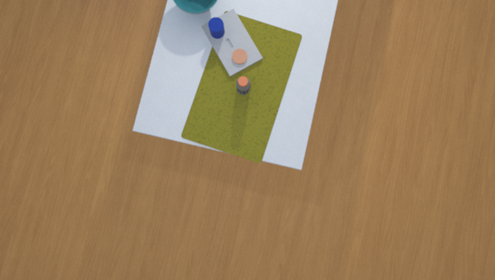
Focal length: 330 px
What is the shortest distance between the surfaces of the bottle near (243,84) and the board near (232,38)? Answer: ~3.5 centimetres.
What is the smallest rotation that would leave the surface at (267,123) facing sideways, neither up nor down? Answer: ~90°.
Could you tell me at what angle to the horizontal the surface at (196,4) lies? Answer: ~0°.
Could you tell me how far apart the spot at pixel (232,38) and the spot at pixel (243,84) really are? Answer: ~20.3 centimetres.
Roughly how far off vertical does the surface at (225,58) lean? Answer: ~90°.
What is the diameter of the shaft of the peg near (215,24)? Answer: ~4.9 centimetres.
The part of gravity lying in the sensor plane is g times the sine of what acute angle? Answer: ~6°.
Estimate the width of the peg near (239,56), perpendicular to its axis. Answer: ~5.1 centimetres.
